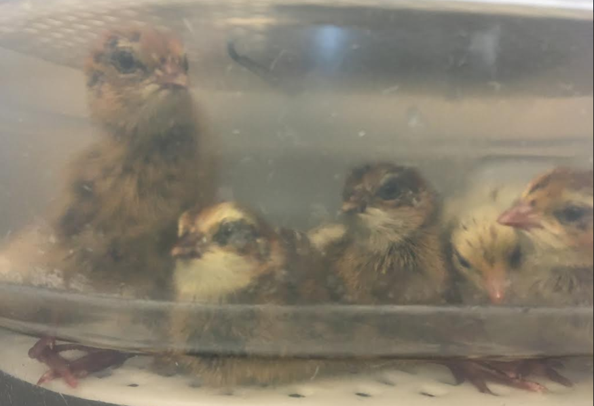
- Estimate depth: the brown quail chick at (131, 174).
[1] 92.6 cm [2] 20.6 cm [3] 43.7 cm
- 2
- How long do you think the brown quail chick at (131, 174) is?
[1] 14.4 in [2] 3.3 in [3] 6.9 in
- 2
